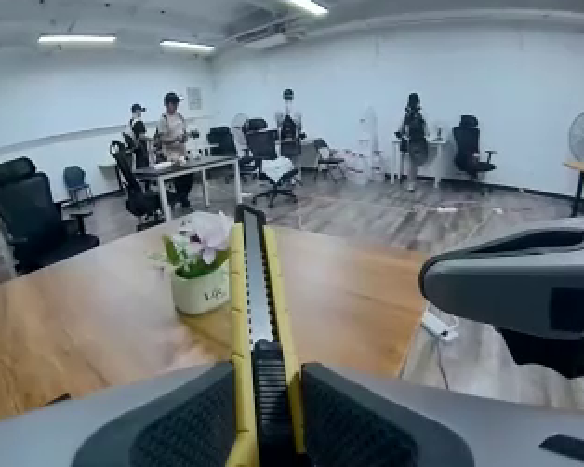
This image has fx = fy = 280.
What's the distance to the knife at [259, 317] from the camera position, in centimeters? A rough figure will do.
Somewhere near 12 cm.

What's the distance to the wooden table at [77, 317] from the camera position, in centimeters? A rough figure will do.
Somewhere near 50 cm.

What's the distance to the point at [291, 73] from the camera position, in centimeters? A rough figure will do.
Somewhere near 545 cm.

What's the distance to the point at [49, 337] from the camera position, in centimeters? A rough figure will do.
Somewhere near 43 cm.

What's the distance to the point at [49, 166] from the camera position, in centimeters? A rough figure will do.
Somewhere near 394 cm.

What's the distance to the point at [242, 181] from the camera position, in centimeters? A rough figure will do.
Somewhere near 492 cm.

